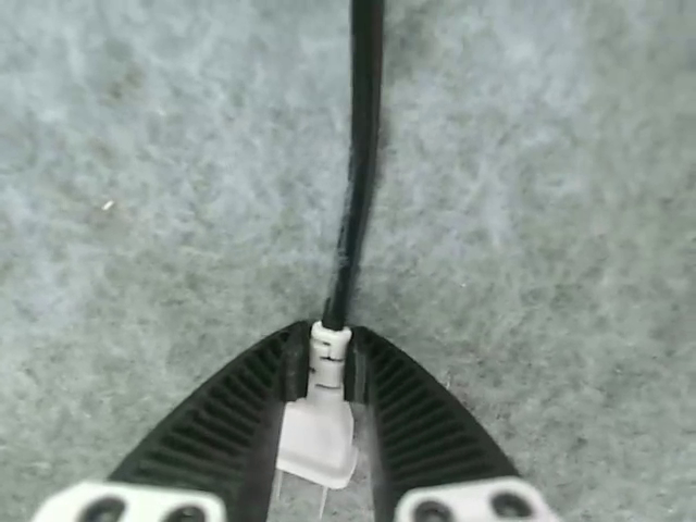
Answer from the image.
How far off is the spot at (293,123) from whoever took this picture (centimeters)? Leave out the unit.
9.7
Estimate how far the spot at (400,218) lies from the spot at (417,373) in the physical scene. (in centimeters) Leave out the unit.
3.4
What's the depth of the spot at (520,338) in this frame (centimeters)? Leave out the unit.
11.9
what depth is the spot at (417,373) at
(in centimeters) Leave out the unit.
10.5
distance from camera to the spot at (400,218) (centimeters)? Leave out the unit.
10.6
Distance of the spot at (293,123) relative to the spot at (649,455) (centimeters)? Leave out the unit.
12.9
